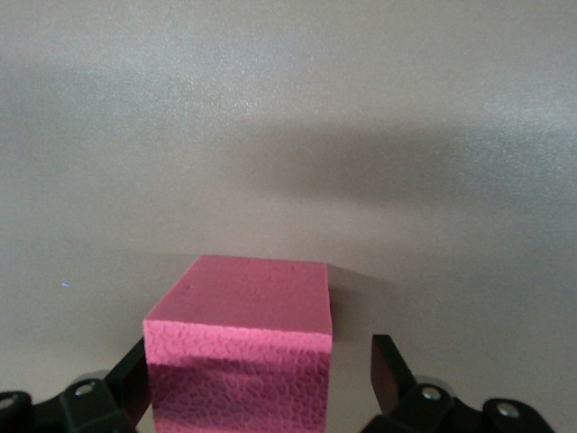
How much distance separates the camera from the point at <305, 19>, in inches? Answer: ~5.4 inches
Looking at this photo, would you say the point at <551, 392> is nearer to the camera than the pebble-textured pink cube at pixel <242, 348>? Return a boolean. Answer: false
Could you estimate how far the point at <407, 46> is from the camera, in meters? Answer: ~0.136 meters
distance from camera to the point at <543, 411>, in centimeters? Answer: ~17.6 centimeters
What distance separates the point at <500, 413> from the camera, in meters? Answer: ~0.094 meters
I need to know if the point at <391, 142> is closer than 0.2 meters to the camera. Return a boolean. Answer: true
